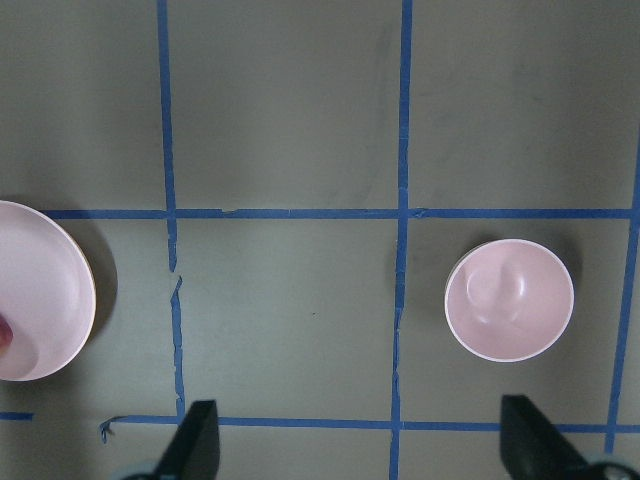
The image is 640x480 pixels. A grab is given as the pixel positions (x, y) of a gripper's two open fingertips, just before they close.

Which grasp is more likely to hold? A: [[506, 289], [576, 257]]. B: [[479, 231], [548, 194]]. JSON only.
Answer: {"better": "A", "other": "finger_hits_object"}

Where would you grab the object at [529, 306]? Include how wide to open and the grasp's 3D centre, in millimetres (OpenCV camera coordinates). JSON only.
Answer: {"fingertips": [[451, 345], [482, 311]], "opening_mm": 47, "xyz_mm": [149, 88, 472]}

